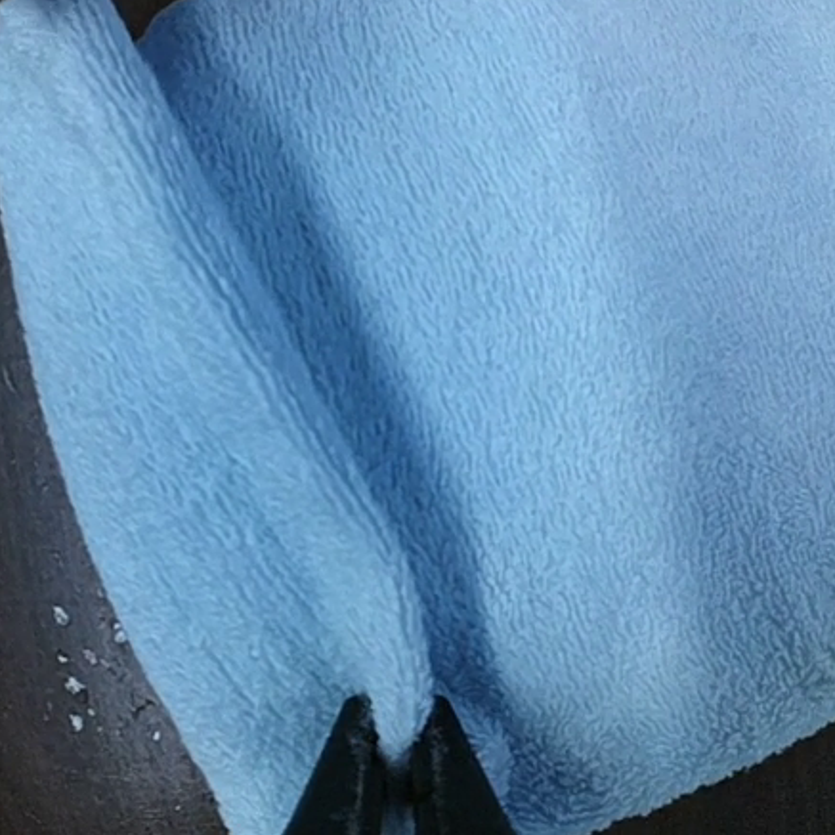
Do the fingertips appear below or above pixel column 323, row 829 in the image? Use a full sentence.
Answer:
The fingertips appear above pixel column 323, row 829 in the image.
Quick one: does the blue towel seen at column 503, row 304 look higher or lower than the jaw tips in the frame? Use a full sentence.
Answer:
The blue towel seen at column 503, row 304 is higher in the frame.
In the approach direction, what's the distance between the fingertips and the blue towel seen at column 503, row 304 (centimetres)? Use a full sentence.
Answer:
Projected onto the approach axis, the distance from the fingertips to the blue towel seen at column 503, row 304 comes to 3.9cm.
